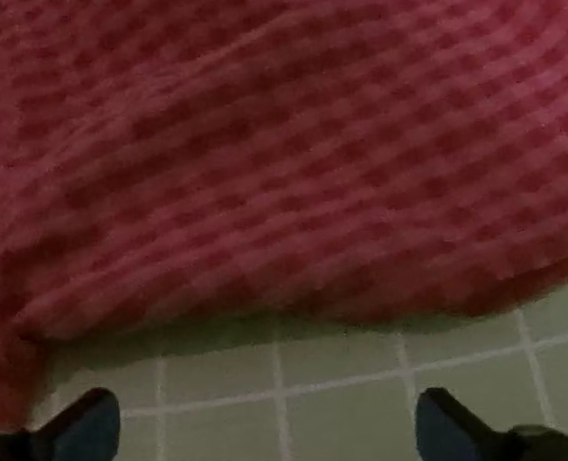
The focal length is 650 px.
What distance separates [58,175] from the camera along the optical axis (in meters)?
0.221

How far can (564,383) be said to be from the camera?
16.4 cm

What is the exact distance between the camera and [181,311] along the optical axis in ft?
0.628

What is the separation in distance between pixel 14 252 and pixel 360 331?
0.386 feet

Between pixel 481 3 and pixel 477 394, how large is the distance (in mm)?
159

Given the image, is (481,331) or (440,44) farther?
(440,44)

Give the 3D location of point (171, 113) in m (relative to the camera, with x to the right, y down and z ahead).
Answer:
(-0.040, -0.042, 0.230)

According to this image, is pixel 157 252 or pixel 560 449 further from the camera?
pixel 157 252

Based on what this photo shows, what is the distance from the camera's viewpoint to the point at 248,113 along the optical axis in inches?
9.08

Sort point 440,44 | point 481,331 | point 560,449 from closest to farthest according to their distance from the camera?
point 560,449
point 481,331
point 440,44

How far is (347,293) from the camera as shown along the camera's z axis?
0.186 metres

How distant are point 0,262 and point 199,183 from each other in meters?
0.074

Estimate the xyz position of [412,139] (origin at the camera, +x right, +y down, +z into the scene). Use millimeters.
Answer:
(43, -31, 217)

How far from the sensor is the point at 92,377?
7.64 inches

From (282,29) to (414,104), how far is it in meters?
0.061

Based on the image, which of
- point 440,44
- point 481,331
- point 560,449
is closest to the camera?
point 560,449

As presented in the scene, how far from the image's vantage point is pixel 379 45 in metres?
0.240

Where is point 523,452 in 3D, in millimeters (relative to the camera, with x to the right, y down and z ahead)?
(34, 31, 83)

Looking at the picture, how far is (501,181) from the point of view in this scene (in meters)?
0.201

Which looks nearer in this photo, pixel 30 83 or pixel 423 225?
pixel 423 225

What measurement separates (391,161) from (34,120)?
0.509 ft

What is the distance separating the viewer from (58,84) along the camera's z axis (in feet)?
0.898

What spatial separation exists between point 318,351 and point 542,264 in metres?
0.071
